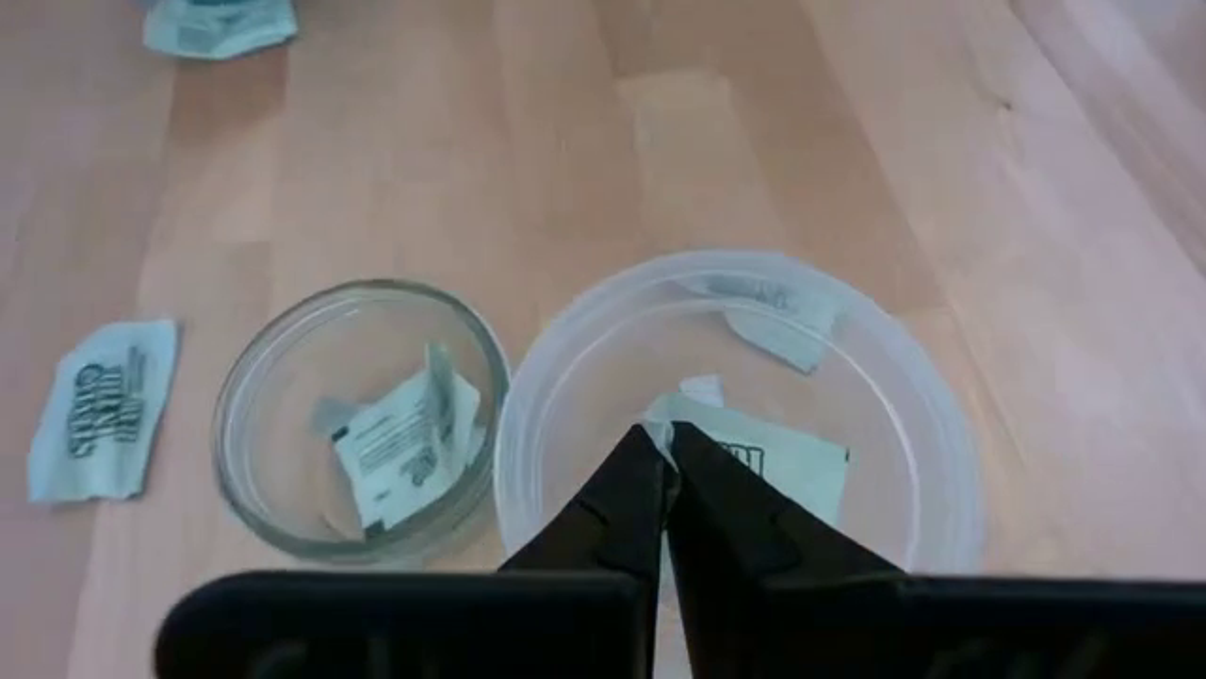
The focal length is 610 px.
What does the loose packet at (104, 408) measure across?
Around 35 millimeters.

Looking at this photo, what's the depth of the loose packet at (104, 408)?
Around 194 millimeters.

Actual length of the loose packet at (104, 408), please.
Around 61 millimeters.

